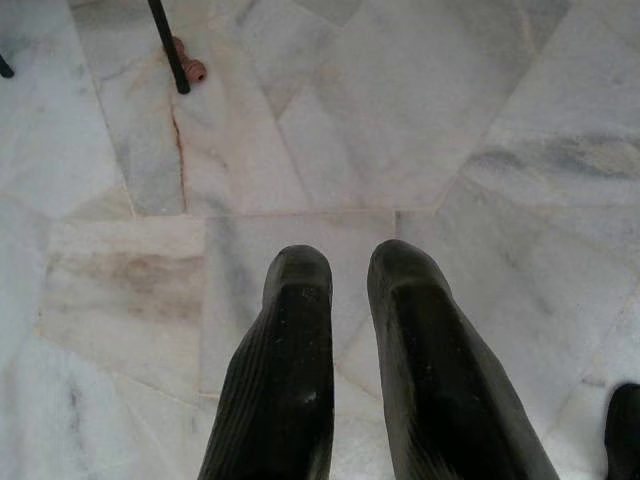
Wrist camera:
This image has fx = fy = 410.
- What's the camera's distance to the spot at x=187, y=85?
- 711 millimetres
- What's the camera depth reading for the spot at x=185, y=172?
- 692 millimetres
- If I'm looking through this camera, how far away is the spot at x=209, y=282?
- 646 millimetres
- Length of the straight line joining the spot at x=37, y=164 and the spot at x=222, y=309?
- 473 millimetres
